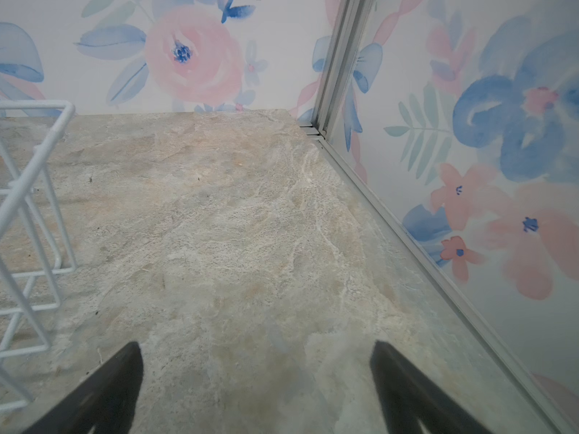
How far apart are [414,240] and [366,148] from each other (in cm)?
15.7

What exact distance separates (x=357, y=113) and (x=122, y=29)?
36.7cm

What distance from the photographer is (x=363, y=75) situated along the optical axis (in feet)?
1.342

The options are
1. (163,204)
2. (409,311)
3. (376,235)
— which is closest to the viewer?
(409,311)

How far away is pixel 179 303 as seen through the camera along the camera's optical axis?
18.4 cm

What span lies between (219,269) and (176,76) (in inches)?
12.20

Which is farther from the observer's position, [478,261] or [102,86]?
[102,86]

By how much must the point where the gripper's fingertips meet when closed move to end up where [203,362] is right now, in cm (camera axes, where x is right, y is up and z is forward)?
(-4.5, -4.4, 6.8)

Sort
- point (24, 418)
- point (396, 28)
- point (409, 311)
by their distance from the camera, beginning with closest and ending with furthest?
point (24, 418)
point (409, 311)
point (396, 28)

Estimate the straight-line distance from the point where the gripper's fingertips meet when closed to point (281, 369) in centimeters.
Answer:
9.3

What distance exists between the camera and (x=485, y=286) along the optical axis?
0.960 feet

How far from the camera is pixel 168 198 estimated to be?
25.5 cm

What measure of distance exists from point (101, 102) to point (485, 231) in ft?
1.715

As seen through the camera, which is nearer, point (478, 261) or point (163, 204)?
point (163, 204)

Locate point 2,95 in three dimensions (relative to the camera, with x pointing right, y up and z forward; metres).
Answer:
(-0.391, 0.157, 0.281)

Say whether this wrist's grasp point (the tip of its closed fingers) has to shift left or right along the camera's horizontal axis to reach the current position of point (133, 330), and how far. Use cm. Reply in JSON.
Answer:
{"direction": "left", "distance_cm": 9.9}

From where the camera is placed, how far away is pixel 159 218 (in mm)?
234

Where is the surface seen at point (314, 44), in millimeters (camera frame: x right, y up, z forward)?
(38, 269, 414)

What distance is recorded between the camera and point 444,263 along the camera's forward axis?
0.331m

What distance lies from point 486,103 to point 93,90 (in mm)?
488

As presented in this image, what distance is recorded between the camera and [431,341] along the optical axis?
0.696 ft

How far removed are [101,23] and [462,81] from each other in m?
0.436

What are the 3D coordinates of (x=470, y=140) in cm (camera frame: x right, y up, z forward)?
(18.8, 7.6, 28.6)

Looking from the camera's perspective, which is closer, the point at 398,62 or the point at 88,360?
the point at 88,360

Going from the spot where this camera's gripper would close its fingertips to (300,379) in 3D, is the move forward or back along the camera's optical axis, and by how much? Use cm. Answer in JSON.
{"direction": "forward", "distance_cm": 7.6}

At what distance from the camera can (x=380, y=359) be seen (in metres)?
0.095

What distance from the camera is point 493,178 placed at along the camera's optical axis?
0.898 feet
